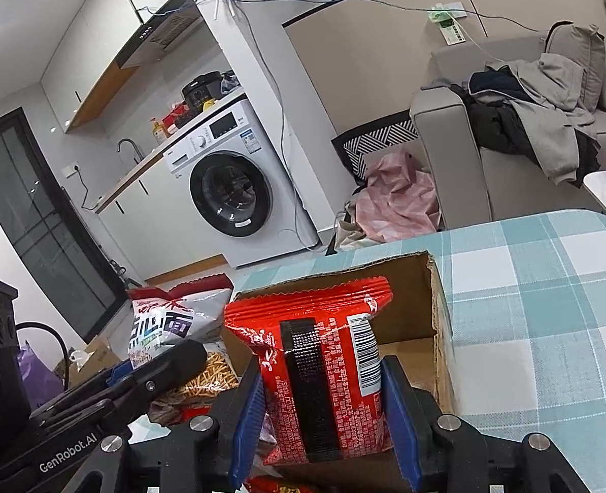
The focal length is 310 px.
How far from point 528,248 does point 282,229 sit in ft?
4.920

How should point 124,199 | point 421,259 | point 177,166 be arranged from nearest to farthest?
1. point 421,259
2. point 177,166
3. point 124,199

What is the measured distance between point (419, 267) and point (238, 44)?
139.4 cm

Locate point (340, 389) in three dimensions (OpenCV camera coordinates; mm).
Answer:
(13, 49, 98)

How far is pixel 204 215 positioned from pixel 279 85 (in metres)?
0.810

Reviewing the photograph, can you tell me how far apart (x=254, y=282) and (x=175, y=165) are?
136.6cm

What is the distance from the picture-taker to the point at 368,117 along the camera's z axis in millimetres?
1695

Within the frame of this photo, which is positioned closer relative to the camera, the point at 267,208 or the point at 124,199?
the point at 267,208

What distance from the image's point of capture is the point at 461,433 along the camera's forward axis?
6.2 centimetres

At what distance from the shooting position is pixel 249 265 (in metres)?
1.990

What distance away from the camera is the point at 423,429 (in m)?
0.067

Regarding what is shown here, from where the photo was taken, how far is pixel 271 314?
0.375ft

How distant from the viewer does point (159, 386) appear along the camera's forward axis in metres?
0.169

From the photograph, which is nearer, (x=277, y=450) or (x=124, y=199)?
(x=277, y=450)

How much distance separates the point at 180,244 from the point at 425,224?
5.301ft

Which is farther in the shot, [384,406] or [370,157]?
[370,157]

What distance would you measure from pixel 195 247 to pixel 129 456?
212.4 cm

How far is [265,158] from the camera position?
57.86 inches

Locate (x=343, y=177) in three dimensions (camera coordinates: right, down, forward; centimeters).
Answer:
(23.6, -40.8, 180.2)

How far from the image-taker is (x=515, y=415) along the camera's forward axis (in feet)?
0.549

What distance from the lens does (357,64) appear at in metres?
1.500

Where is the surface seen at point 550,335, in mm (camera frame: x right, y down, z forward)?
(220, 72, 204)

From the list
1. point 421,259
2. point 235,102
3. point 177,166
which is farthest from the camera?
point 177,166
